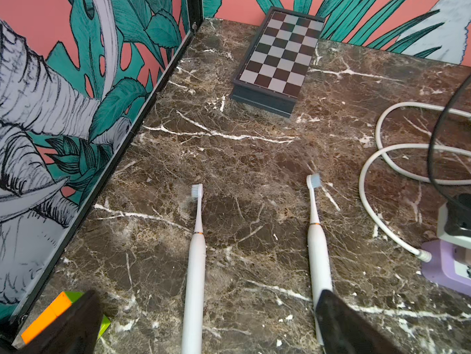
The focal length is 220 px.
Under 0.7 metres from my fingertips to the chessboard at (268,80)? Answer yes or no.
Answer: yes
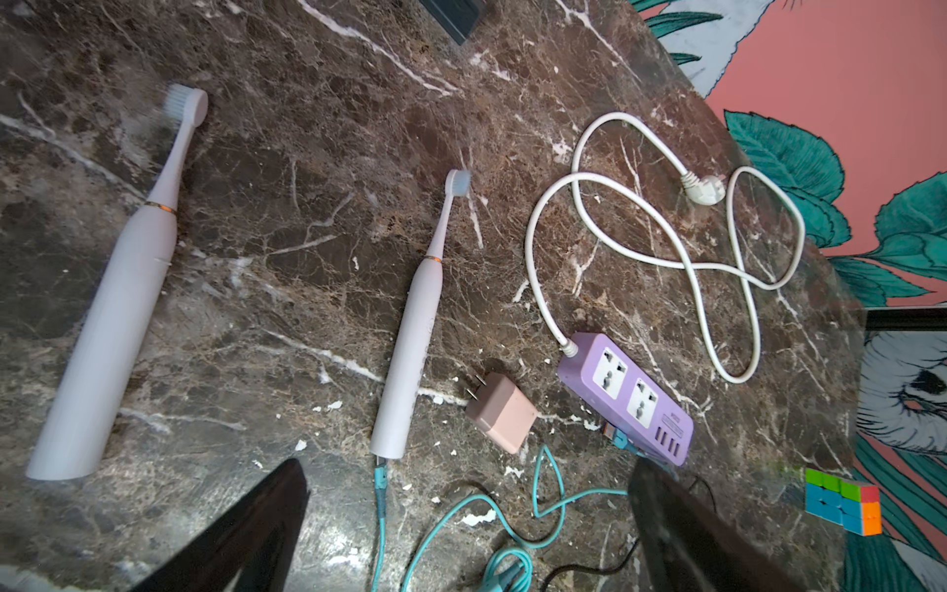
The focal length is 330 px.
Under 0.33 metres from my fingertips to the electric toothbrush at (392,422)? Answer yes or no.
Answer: yes
